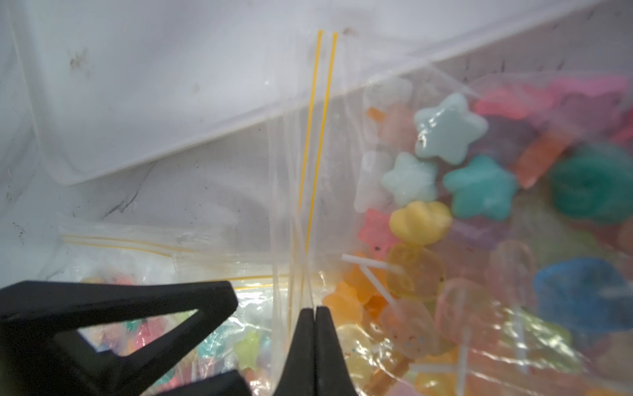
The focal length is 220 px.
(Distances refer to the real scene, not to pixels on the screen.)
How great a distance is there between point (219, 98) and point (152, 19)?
0.07 m

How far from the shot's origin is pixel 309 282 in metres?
0.12

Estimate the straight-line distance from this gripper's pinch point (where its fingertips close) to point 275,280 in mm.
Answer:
48

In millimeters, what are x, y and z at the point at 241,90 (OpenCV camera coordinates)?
(-41, -55, 127)

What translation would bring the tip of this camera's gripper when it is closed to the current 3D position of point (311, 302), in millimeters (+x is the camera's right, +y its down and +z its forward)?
(-1, 4, 25)

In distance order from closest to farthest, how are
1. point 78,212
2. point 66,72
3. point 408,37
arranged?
point 408,37 → point 66,72 → point 78,212

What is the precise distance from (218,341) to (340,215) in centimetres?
12.1

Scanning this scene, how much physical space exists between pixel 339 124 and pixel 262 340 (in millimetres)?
131

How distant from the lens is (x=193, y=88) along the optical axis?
0.458ft

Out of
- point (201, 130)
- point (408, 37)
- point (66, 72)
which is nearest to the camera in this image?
point (408, 37)

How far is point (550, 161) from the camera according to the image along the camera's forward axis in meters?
0.07

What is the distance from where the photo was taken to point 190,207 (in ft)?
0.52

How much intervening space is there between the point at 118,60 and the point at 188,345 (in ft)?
0.61

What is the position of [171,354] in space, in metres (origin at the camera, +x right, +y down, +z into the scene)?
(-0.071, 0.076, 0.112)

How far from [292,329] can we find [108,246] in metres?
0.18

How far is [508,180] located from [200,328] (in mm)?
154

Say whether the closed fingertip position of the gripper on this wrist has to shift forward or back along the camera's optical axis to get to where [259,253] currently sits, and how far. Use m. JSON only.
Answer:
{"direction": "forward", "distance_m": 0.046}

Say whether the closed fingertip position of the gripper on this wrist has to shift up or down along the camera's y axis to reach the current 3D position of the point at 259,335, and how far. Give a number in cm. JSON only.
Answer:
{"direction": "down", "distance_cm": 3.4}

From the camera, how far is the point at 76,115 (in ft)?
0.61

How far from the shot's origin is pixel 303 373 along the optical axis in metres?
0.06

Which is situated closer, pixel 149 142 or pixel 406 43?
pixel 406 43

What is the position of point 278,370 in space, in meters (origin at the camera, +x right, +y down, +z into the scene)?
(-0.021, 0.101, 0.136)

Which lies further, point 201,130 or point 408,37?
point 201,130

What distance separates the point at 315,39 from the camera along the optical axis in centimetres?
10.9

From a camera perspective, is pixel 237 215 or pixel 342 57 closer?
pixel 342 57

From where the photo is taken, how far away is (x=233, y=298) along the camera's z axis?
122 mm

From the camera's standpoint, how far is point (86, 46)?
0.563 ft
